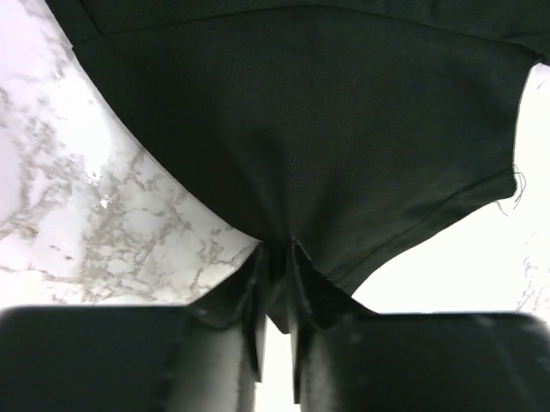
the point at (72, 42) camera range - 98 millimetres
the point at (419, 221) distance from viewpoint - 176 millimetres
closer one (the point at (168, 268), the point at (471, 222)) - the point at (168, 268)
